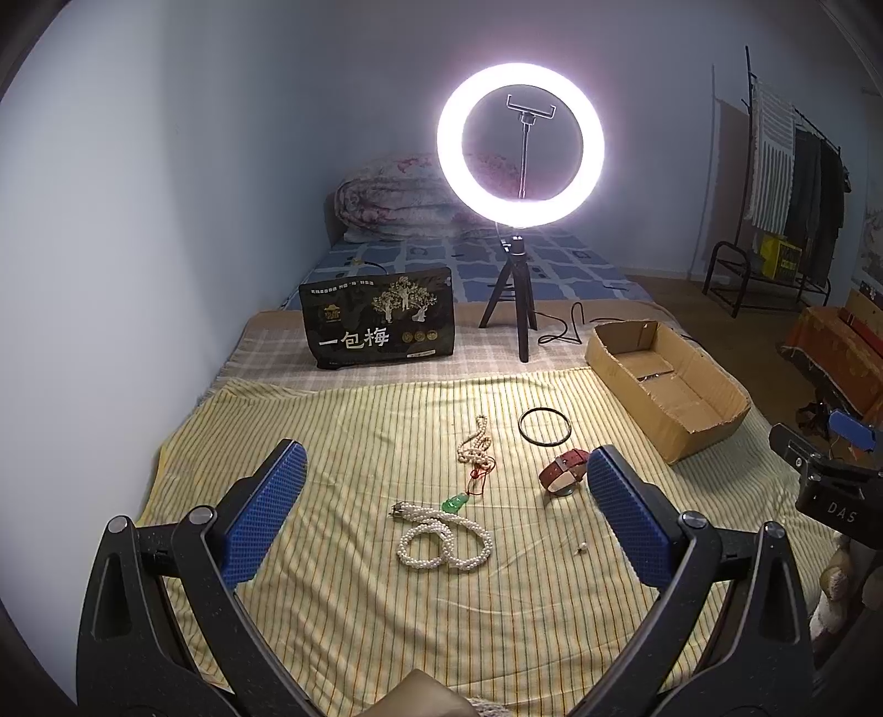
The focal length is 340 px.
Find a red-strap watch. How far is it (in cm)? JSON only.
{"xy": [564, 469], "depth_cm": 31.0}
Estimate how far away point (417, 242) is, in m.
1.195
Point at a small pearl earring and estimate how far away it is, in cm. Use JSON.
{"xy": [580, 547], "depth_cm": 27.6}
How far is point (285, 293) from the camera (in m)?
0.842
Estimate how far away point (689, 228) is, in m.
1.693
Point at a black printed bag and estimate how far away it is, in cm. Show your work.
Pixel: (380, 320)
Endpoints: (304, 327), (453, 310)
Size in pixels = √((453 − 304)² + (327 − 310)²) = 150 px
Actual size ≈ 23.8 cm
Depth = focal length × actual size / size in pixels = 340 × 23.8 / 150 = 53.9 cm
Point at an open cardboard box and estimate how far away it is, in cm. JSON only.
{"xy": [706, 419], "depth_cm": 39.4}
